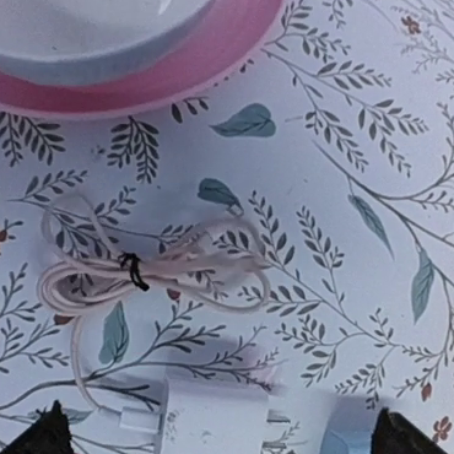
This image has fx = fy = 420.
Q: Which side edge, left or right, could the white bowl at pixel (x=90, y=11) reach only after the longer sideways trip?
A: right
Q: Is the white bowl at pixel (x=90, y=11) neither left of the centre nor in the exact middle of the photo?
A: no
